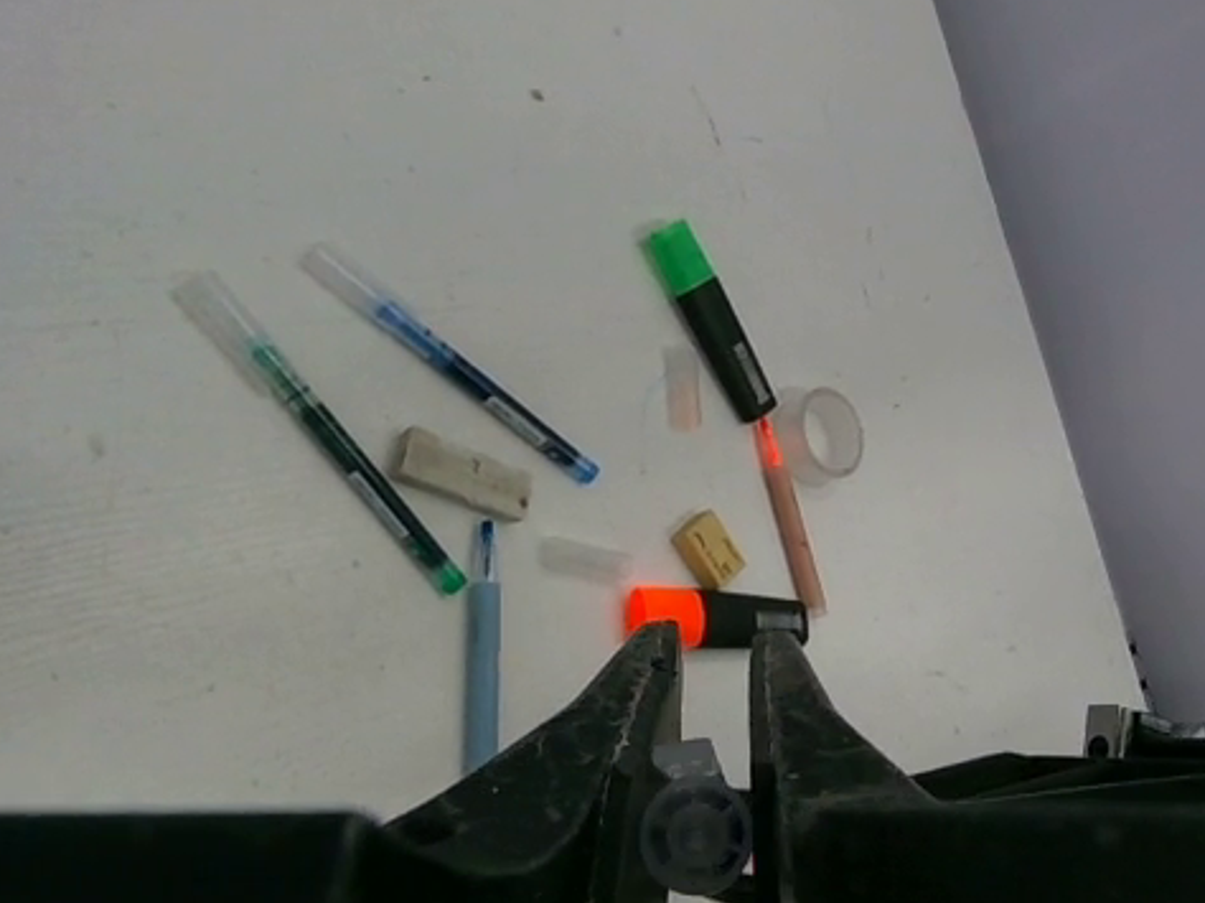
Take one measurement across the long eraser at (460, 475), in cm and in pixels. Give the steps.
True size: about 5.6 cm
Edge pixels: (395, 447), (528, 504)
Size in the image = sqrt((528 - 395)^2 + (504 - 447)^2) = 145 px
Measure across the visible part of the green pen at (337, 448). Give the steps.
True size: about 14.3 cm
Edge pixels: (188, 280), (461, 589)
Size in the image = sqrt((461 - 188)^2 + (589 - 280)^2) = 412 px
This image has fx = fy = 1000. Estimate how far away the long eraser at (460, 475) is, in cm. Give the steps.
Distance from the camera = focal length * true size / size in the image = 1000 * 5.6 / 145 = 38.6 cm
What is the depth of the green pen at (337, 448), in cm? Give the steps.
Distance from the camera = focal length * true size / size in the image = 1000 * 14.3 / 412 = 34.7 cm
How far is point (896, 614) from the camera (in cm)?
57.0
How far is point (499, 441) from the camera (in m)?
0.414
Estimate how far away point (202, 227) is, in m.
0.347
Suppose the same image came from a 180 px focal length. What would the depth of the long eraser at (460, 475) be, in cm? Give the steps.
Distance from the camera = focal length * true size / size in the image = 180 * 5.6 / 145 = 7.0 cm
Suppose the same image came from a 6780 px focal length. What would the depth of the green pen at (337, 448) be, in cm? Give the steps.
Distance from the camera = focal length * true size / size in the image = 6780 * 14.3 / 412 = 235.3 cm
